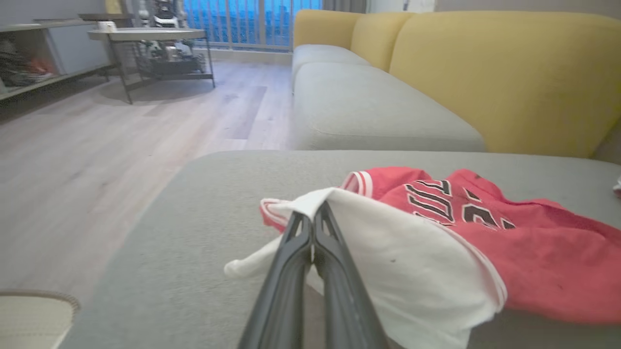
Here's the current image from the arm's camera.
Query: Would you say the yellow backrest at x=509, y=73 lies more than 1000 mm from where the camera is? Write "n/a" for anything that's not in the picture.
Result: no
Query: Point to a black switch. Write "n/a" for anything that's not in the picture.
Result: n/a
